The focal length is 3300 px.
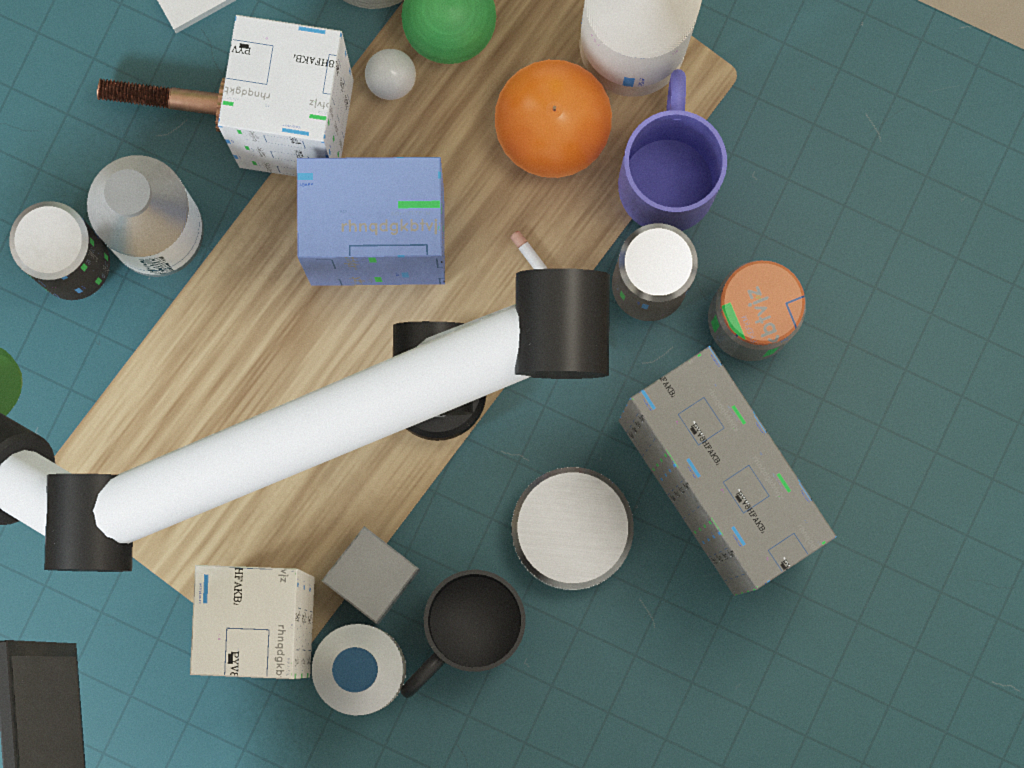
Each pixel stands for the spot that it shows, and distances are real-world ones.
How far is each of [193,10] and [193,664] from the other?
1.645 ft

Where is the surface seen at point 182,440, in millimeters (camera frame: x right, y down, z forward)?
(-232, 40, 2326)

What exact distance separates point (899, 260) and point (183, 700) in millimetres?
594

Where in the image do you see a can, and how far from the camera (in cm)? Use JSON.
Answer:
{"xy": [572, 528], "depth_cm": 229.1}

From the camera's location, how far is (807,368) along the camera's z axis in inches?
91.97

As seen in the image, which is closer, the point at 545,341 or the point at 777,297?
the point at 545,341

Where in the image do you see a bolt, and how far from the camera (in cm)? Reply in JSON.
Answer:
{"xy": [162, 97], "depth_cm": 232.5}

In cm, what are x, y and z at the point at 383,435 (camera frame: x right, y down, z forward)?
(-7.4, 3.0, 189.8)

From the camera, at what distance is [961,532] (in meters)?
2.327

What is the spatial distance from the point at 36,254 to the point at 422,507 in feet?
1.087

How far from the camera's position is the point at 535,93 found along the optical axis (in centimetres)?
227.4

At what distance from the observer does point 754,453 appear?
2.127 meters

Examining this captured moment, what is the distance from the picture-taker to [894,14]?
7.736 ft

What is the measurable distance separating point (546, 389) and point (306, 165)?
268 mm

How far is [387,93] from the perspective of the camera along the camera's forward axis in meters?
2.320

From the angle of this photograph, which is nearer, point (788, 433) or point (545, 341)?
point (545, 341)

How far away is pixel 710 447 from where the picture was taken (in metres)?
2.127

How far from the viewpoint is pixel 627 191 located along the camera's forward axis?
7.441 feet
